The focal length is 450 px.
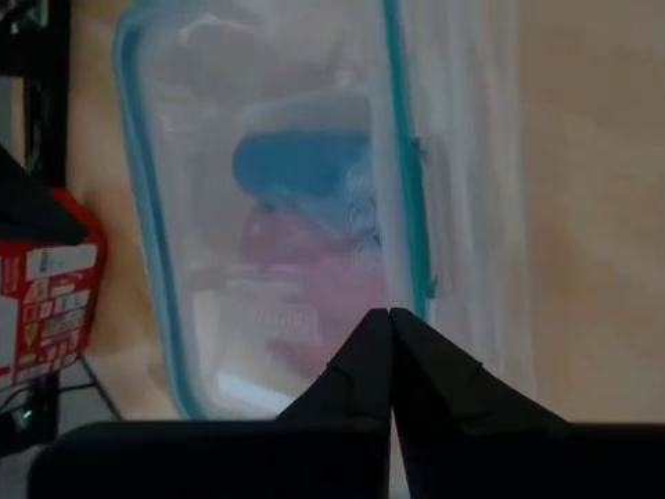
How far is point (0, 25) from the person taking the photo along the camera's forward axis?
0.426m

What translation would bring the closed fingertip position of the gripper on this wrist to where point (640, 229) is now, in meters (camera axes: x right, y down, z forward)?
(0.101, -0.027, 0.054)

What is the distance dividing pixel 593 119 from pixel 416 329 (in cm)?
12.9

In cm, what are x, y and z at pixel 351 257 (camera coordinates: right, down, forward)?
(1.1, 0.4, 25.4)

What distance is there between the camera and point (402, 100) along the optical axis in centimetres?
21.9

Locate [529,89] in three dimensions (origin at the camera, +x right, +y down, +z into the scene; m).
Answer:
(0.080, -0.065, 0.180)

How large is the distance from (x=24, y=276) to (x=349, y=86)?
38.6 centimetres

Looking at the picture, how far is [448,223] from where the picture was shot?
8.49 inches

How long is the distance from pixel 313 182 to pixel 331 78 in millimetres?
58

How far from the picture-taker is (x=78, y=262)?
1.550 ft

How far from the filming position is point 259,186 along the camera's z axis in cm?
29.4

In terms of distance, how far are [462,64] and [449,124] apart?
0.026 metres

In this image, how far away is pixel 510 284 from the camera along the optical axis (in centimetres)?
20.0

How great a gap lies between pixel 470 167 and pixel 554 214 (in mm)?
42

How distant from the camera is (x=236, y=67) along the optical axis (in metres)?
0.291

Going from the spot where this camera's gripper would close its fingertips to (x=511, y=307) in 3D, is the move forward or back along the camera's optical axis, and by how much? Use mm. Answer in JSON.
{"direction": "forward", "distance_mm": 93}

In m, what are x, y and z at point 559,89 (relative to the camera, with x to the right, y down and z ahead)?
(0.089, -0.063, 0.173)

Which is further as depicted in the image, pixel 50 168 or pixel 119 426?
pixel 50 168

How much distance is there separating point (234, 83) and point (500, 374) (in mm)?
236

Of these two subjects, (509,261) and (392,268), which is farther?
(392,268)

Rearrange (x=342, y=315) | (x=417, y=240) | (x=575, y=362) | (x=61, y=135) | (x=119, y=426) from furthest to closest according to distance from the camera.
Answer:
(x=61, y=135) > (x=342, y=315) > (x=417, y=240) > (x=575, y=362) > (x=119, y=426)

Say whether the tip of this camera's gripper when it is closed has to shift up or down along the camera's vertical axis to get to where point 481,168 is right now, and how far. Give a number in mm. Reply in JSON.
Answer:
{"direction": "up", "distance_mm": 56}

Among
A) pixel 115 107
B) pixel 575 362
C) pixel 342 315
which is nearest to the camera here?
pixel 575 362

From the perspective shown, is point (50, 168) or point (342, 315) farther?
point (50, 168)

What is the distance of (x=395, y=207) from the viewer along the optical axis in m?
0.230

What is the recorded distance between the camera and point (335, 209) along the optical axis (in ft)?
0.840

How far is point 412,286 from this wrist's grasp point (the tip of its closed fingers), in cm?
12.7
